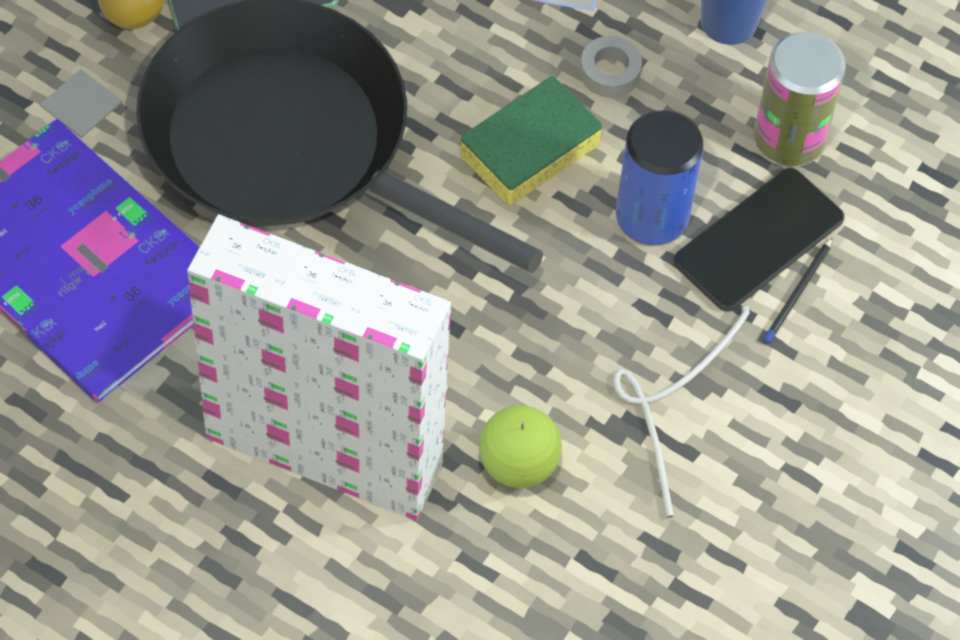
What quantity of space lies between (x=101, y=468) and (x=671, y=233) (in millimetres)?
536

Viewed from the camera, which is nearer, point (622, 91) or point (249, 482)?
point (249, 482)

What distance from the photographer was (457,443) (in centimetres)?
227.7

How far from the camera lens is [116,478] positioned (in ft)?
7.38

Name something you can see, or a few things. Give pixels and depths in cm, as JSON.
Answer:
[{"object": "pan", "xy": [288, 120], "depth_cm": 243.0}]

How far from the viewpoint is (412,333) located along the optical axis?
201.0 cm

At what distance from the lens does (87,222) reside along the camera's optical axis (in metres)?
2.36

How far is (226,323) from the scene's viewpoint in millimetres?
2079

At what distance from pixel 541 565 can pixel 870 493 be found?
11.30 inches

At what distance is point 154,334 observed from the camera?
7.566ft

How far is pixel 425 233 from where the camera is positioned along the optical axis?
2.38m

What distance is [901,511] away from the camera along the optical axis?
2260 mm

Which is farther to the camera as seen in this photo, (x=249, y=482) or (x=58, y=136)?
(x=58, y=136)

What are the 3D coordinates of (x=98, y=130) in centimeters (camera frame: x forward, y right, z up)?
(242.2, -34.3, 17.0)

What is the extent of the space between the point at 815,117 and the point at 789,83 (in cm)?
5.0

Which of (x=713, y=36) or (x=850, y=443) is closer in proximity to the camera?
(x=850, y=443)

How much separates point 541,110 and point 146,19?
37.0 cm

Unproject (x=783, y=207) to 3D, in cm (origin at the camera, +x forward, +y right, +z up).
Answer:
(239.8, 27.0, 10.0)
